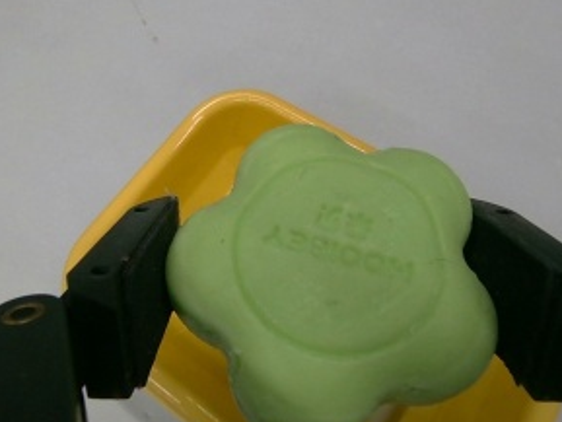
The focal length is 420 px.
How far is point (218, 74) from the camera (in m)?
0.193
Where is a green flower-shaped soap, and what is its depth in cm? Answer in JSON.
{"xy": [323, 282], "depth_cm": 6.9}
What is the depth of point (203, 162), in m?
0.151
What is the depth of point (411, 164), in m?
0.082
